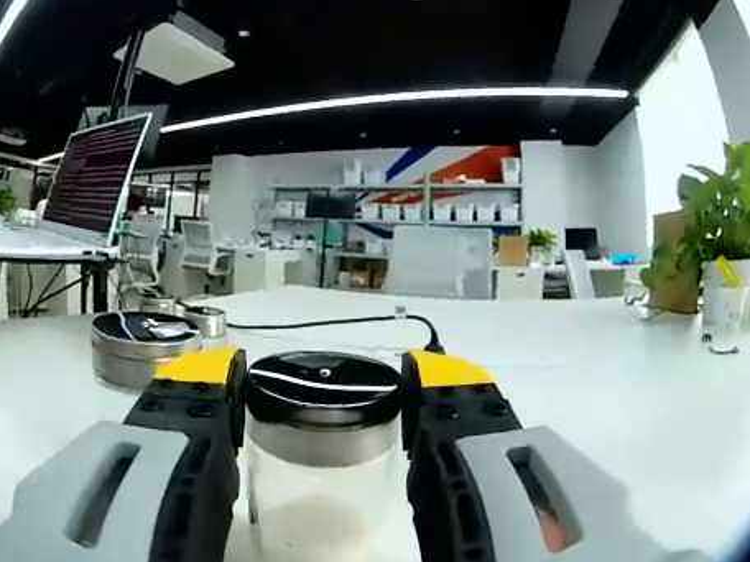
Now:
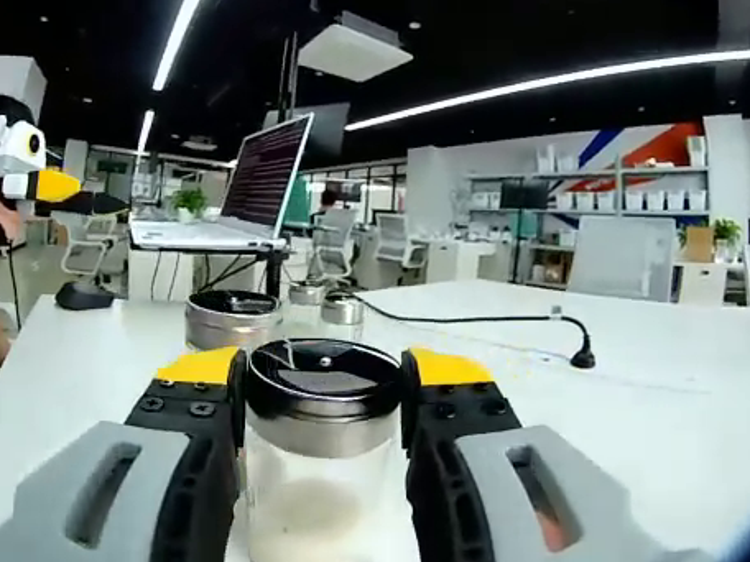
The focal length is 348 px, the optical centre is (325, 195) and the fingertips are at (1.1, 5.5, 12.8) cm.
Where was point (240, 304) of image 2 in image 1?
[158, 330]
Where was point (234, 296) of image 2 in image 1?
[150, 319]
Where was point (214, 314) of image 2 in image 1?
[132, 344]
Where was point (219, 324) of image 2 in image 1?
[138, 355]
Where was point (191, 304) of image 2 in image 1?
[98, 332]
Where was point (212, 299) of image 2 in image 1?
[122, 327]
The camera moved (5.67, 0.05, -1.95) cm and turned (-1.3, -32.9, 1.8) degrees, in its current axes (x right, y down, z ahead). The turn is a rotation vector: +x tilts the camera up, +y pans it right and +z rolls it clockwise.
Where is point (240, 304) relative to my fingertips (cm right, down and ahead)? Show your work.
Same point in image 1: (158, 330)
Lens distortion: too large to triangulate
Depth: about 17.8 cm
Right of the camera: about -4.6 cm
Down from the camera: about 5.9 cm
From the fingertips = (right, down, depth) - fingertips = (-4.6, 5.9, 17.8) - (1.1, 5.5, 12.8) = (-5.7, 0.4, 5.0) cm
Between the fingers? no
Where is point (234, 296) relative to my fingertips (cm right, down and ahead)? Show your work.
Same point in image 1: (150, 319)
Lens distortion: too large to triangulate
Depth: about 19.0 cm
Right of the camera: about -5.3 cm
Down from the camera: about 5.8 cm
From the fingertips = (right, down, depth) - fingertips = (-5.3, 5.8, 19.0) - (1.1, 5.5, 12.8) = (-6.4, 0.3, 6.2) cm
Between the fingers? no
